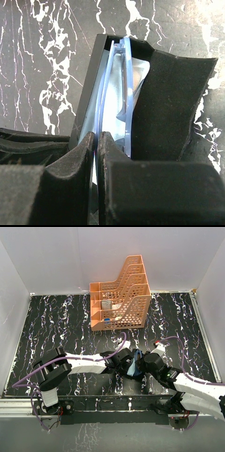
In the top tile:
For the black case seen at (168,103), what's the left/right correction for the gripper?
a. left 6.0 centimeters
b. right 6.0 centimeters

b. right 6.0 centimeters

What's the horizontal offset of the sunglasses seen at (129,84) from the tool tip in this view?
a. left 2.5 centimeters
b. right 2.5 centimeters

b. right 2.5 centimeters

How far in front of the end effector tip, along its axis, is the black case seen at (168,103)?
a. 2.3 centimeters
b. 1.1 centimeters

a. 2.3 centimeters

